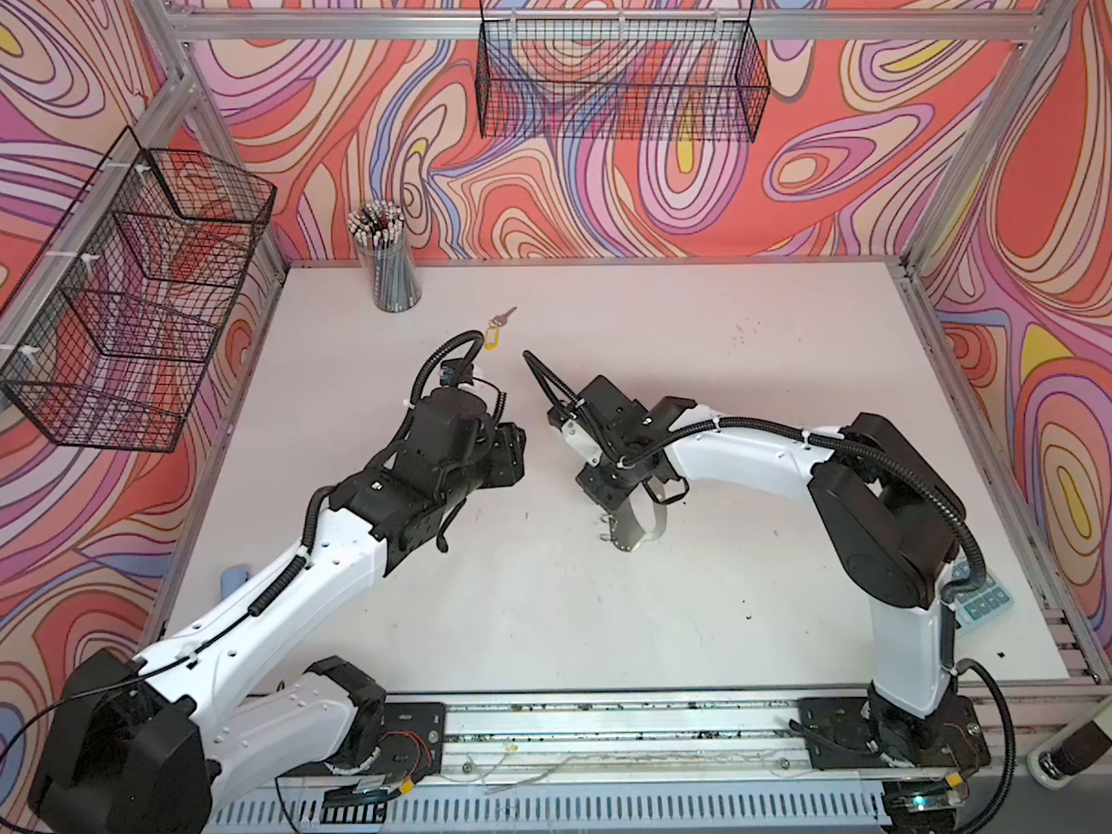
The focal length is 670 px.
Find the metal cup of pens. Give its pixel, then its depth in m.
(380, 230), 1.036 m
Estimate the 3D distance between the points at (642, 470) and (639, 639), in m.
0.270
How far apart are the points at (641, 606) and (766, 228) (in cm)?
71.7
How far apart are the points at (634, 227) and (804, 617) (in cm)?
70.1
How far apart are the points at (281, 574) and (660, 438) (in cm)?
35.9
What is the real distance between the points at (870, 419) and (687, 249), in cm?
75.9
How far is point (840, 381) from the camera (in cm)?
110.3
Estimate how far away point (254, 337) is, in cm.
118.2
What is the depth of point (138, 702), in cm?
43.6
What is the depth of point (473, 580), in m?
0.871
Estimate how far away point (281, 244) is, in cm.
123.3
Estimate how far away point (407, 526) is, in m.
0.576
